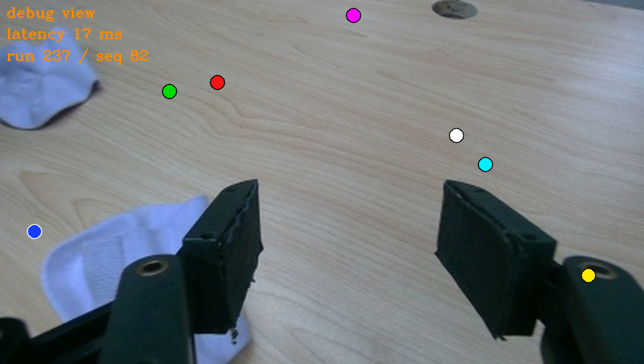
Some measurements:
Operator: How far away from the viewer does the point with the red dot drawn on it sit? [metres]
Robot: 0.290 meters
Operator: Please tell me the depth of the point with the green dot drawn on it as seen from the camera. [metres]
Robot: 0.284 meters
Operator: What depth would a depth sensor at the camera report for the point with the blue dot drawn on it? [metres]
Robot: 0.198 meters
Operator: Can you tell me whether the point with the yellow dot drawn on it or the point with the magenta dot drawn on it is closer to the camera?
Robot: the point with the yellow dot drawn on it
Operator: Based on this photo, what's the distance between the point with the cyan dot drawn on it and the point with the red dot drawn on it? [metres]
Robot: 0.226 meters
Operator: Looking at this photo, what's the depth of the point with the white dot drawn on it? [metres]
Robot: 0.241 meters
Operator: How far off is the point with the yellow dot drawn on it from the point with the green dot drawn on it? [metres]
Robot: 0.303 meters
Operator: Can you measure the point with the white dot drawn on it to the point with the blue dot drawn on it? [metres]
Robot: 0.282 meters
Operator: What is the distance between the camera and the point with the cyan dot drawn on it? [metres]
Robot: 0.222 meters
